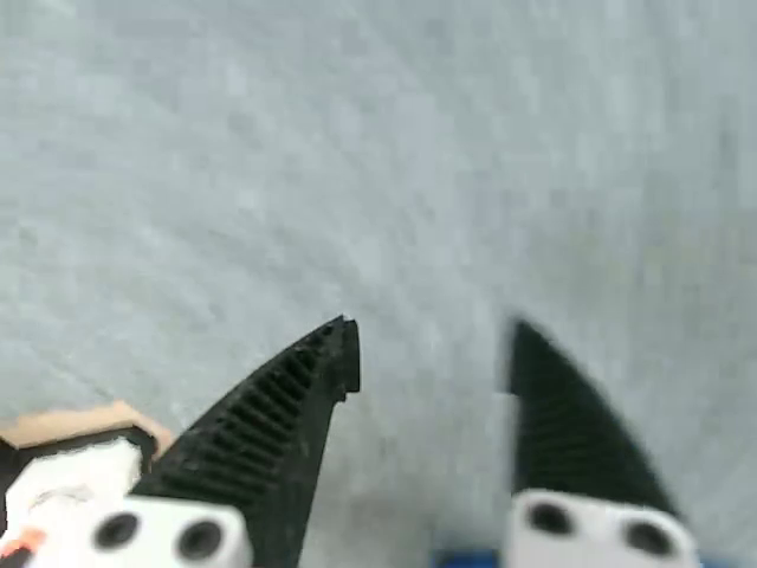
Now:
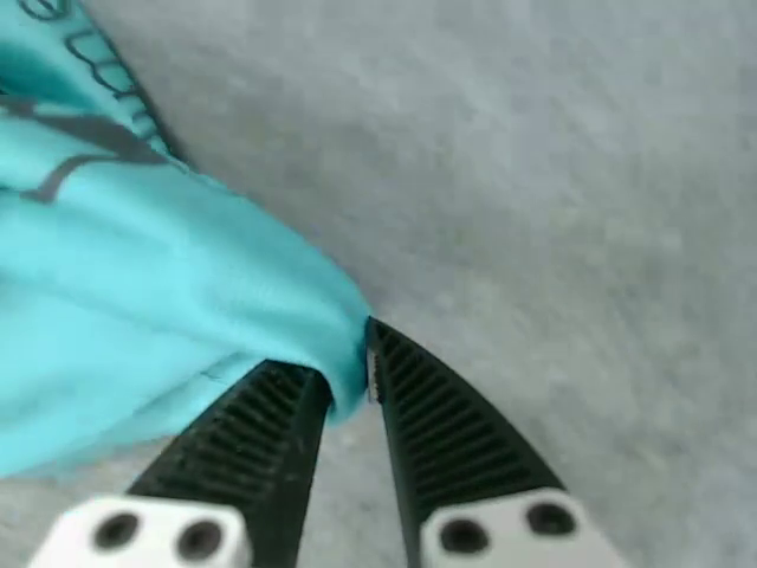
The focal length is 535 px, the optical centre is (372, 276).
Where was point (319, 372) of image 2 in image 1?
moved
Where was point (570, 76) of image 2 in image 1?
out of view
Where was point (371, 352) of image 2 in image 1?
moved
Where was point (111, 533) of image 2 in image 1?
on the gripper
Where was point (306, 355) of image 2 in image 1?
moved
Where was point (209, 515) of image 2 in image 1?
on the gripper
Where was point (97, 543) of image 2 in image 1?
on the gripper
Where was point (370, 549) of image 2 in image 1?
[497, 262]
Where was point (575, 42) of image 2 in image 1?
out of view
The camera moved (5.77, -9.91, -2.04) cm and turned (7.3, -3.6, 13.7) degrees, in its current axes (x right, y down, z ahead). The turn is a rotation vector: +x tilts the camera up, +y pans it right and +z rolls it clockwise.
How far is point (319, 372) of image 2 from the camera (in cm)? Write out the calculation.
In image 1: it moved, so can't triangulate
Depth ≈ 12.0 cm
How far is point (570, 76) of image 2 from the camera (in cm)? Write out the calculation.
In image 1: out of view, so can't triangulate
Depth ≈ 15.7 cm
